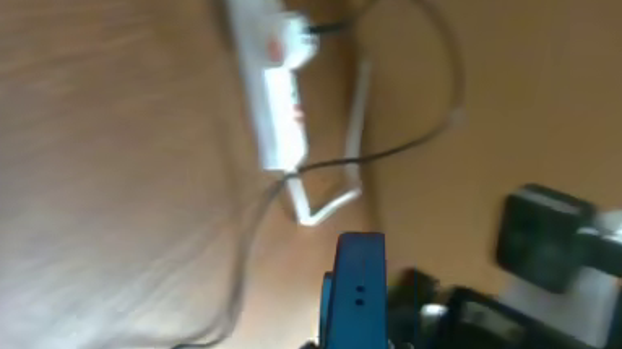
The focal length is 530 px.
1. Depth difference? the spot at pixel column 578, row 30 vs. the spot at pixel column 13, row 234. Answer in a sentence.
Seen from the camera, the spot at pixel column 578, row 30 lies further off than the spot at pixel column 13, row 234 by about 46.0 centimeters.
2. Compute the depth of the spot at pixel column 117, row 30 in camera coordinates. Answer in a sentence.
Measured from the camera, the spot at pixel column 117, row 30 is 36.0 centimeters away.
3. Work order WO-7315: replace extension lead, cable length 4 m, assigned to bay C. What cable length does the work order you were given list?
4 m
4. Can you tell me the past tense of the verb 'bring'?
The past tense of 'bring' is 'brought'.
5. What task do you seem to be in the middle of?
Possibly plugging in or unplugging something
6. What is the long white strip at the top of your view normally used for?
Supplying power to plugged-in devices
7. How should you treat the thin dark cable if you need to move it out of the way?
Lift it gently, without yanking
